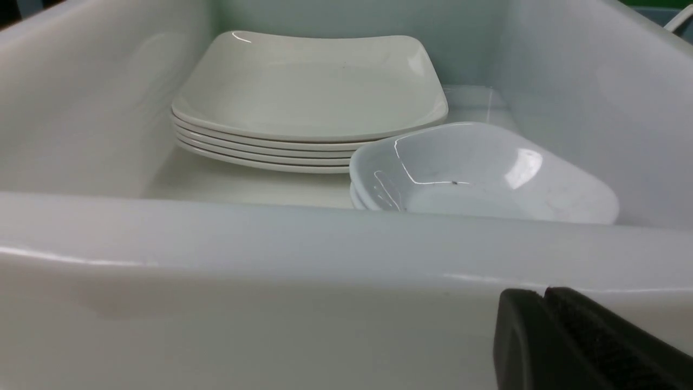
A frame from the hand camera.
What's the distance from my viewpoint to the surface at [115, 61]? (Unit: inches) Return JSON.
Answer:
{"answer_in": 14.2}
What's the straight distance from the surface at [636, 212] over to the surface at [428, 83]? (Unit: inches) Return JSON.
Answer:
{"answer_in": 9.2}
From the camera, how far is the surface at [602, 137]? (Unit: inches) Return JSON.
Answer:
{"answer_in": 13.1}
Pick the farther one: the surface at [314, 193] or the surface at [428, 83]. Return JSON.
Answer:
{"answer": "surface at [428, 83]"}
Give the depth of the surface at [636, 212] relative to the camera. (Unit: inches) Return JSON.
Answer:
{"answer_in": 11.4}
